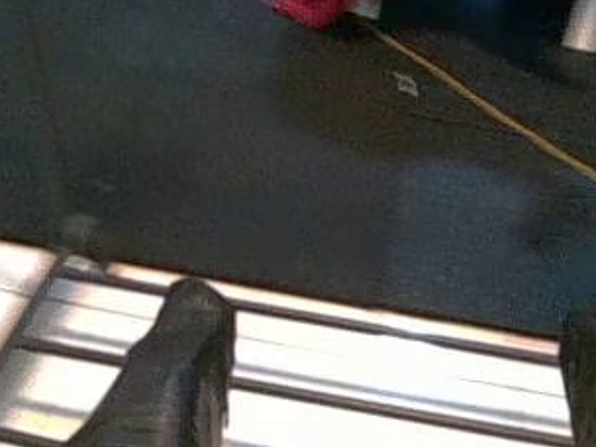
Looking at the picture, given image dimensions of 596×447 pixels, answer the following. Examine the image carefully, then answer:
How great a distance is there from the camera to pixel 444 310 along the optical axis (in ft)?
3.387

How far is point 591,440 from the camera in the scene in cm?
9.0

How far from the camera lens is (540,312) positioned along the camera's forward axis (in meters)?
1.037

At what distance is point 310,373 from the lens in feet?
3.135

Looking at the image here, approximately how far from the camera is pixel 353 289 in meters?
1.052

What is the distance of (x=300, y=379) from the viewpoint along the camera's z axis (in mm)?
949

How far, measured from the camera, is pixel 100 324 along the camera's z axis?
0.987m

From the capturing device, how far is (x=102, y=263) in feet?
3.447

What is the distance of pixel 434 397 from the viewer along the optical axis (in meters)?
0.942
